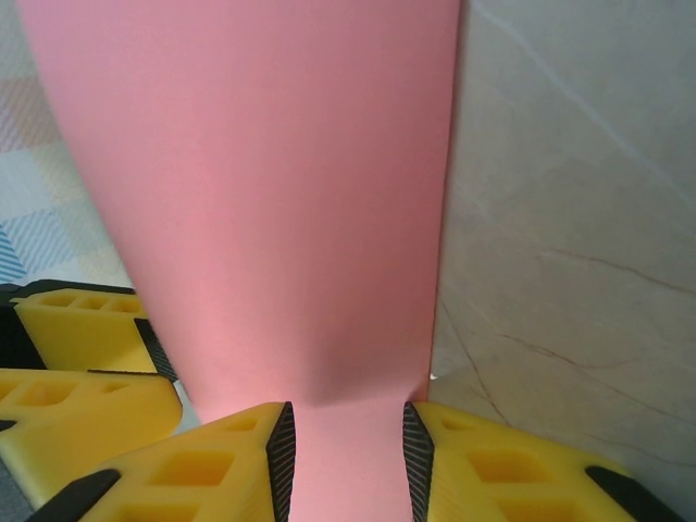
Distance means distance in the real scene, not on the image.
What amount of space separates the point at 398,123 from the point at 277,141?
23 mm

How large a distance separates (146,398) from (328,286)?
6.6 cm

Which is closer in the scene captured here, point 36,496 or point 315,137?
point 315,137

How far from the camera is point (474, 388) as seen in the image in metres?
0.077

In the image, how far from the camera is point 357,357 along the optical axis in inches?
3.57

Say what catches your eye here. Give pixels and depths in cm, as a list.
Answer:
- paper (261,174): 8.0 cm

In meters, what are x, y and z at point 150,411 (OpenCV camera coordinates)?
(-0.052, 0.040, 0.115)

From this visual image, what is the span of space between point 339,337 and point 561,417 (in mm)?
43

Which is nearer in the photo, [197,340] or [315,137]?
[315,137]

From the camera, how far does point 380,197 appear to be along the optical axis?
0.070 metres

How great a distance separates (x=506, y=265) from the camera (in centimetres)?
6.3

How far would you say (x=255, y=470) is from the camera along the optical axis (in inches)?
2.49

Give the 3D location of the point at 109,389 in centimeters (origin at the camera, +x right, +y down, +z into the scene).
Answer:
(-6.2, 3.4, 11.2)

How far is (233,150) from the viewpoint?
0.082 m

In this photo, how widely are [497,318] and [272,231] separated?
45 mm

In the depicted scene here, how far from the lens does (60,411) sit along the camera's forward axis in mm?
100

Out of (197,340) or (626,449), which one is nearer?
(626,449)

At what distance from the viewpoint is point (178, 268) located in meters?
0.110
